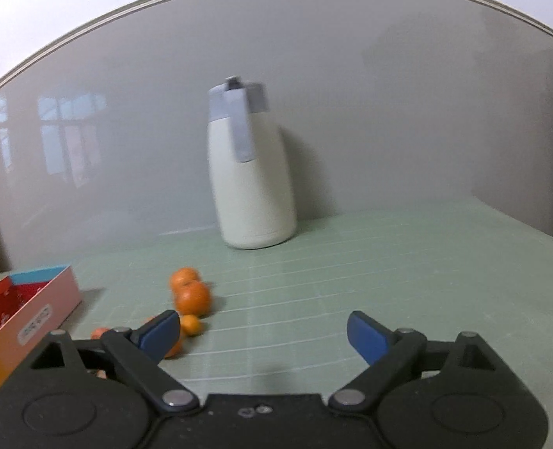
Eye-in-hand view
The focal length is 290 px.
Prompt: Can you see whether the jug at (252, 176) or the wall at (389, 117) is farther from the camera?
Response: The wall, I'd say.

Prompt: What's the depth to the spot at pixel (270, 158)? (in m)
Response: Roughly 0.424 meters.

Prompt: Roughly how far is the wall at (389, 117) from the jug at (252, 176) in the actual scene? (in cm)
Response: About 31.7 centimeters apart.

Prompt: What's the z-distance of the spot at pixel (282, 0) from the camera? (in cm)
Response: Approximately 45.5 centimeters.

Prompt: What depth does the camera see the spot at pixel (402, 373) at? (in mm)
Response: Looks like 66 millimeters.

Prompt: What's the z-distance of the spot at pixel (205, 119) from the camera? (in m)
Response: About 0.518 meters from the camera.

